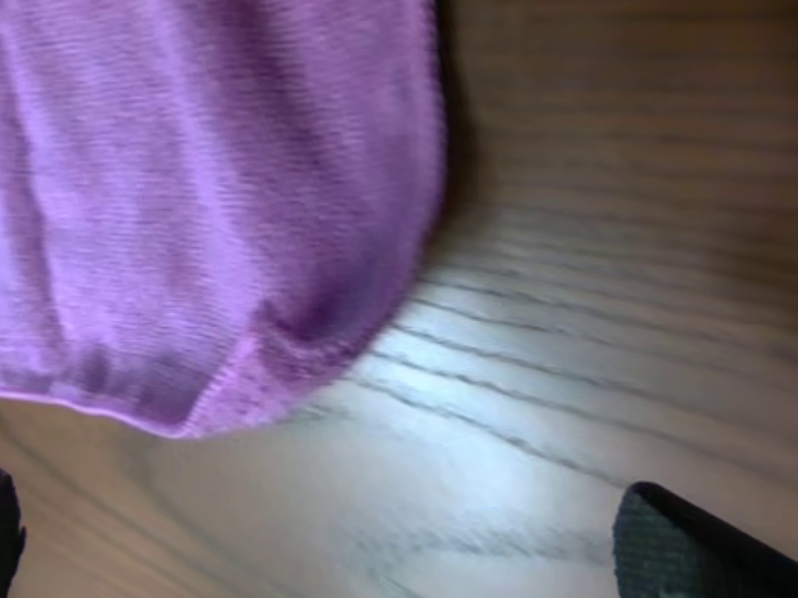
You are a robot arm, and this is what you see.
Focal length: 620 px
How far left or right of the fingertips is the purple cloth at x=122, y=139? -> Maybe 2.3 inches to the left.
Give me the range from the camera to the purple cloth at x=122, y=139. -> That's 7.2 inches.
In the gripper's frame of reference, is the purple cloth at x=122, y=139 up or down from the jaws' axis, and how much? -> The gripper should go 1.5 inches up.
